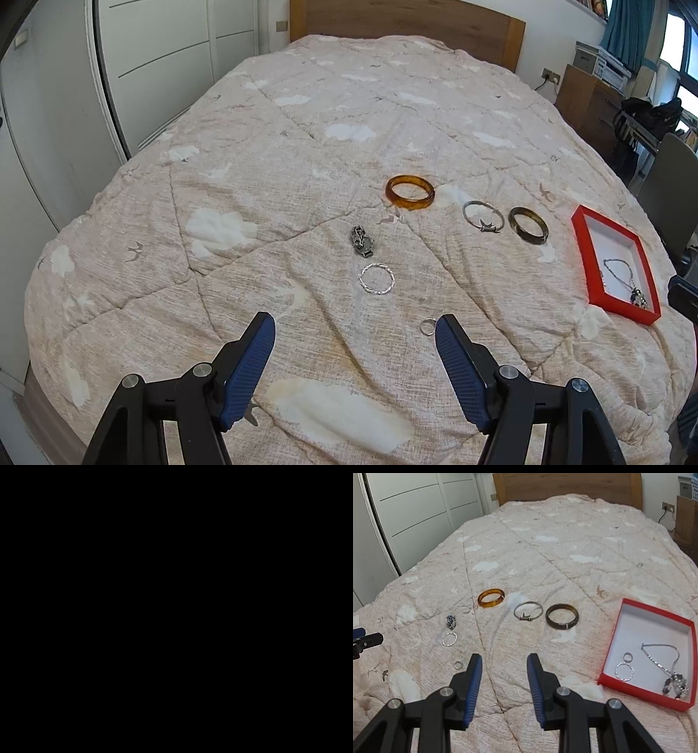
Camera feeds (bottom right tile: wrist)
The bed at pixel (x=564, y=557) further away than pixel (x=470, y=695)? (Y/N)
Y

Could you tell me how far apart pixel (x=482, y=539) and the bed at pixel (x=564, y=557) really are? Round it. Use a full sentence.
Between pixel (x=482, y=539) and the bed at pixel (x=564, y=557), the distance is 50 centimeters.

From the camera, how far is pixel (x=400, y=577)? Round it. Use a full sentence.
Looking through the camera, pixel (x=400, y=577) is about 74 centimeters away.

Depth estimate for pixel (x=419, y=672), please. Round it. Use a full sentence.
Pixel (x=419, y=672) has a depth from the camera of 32 centimeters.

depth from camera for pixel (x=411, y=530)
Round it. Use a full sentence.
Looking through the camera, pixel (x=411, y=530) is about 102 centimeters away.

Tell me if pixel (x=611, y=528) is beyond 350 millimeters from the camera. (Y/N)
Y

